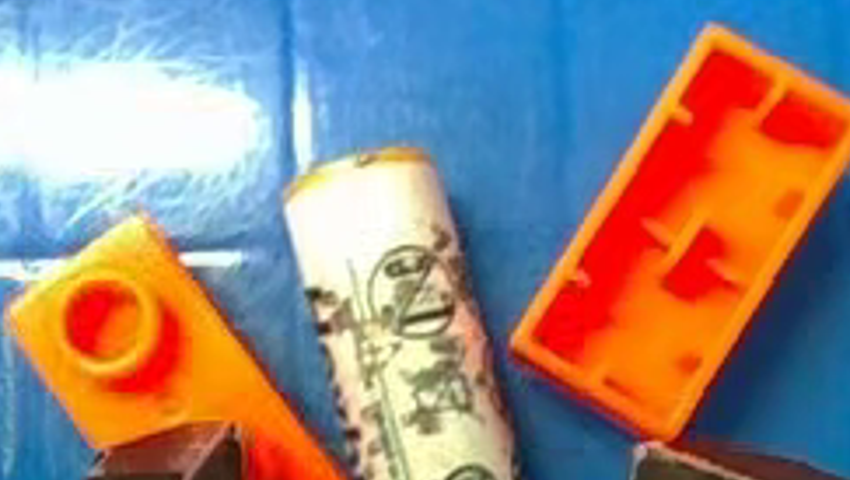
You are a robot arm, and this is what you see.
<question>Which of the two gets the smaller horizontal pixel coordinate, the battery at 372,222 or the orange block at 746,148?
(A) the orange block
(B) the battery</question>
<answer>B</answer>
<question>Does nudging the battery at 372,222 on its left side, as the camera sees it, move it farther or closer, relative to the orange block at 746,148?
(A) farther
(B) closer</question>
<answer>B</answer>
